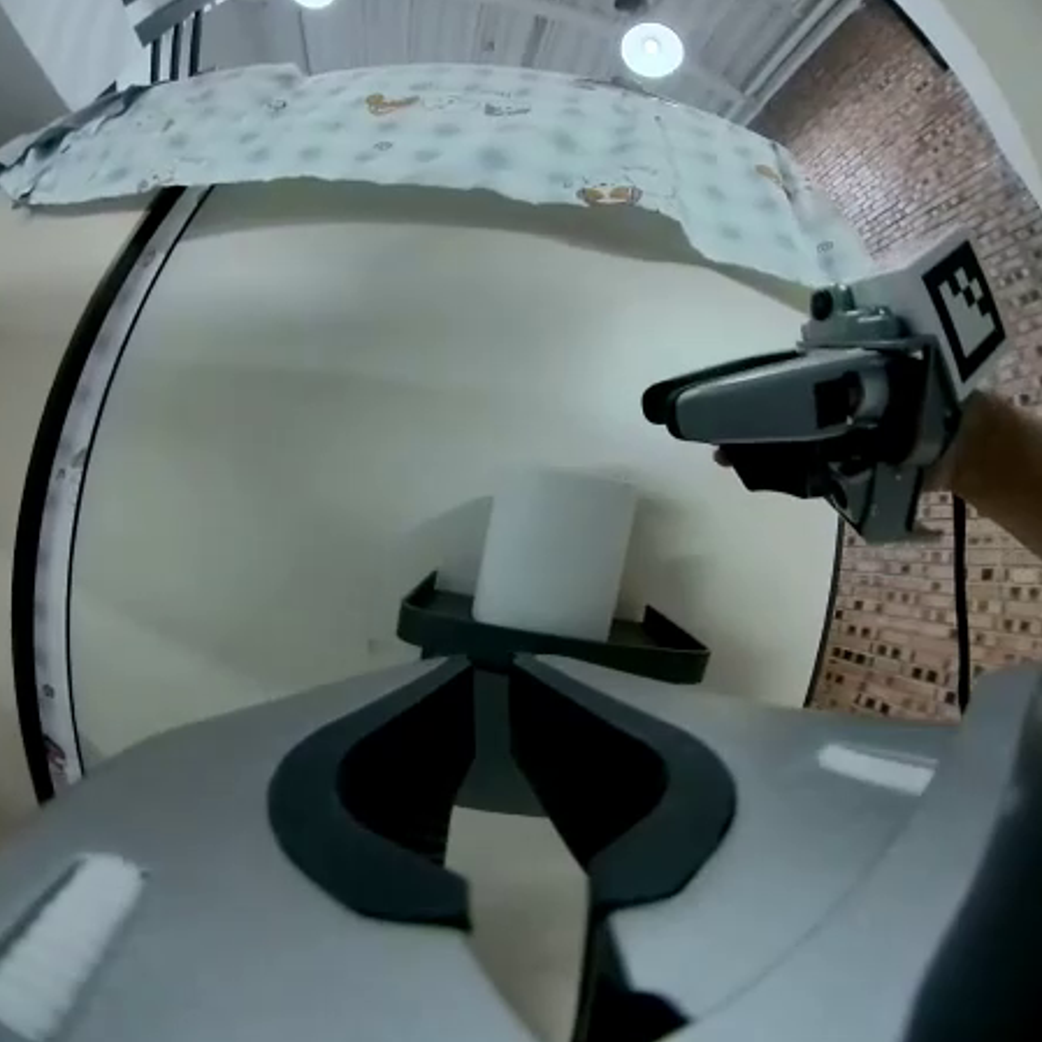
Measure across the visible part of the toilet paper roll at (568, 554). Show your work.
Real size ~ 8.0 cm
Edges: (485, 538), (622, 565)
Size in the image = sqrt((622 - 485)**2 + (565 - 538)**2) = 140 px
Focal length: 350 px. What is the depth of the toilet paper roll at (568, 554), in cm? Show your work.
Depth = focal length * real size / size in the image = 350 * 8.0 / 140 = 20.0 cm
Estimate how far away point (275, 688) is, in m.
0.26
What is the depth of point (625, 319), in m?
0.30
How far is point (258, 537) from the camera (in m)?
0.28
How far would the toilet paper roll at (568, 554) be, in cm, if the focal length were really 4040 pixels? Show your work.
Depth = focal length * real size / size in the image = 4040 * 8.0 / 140 = 230.9 cm
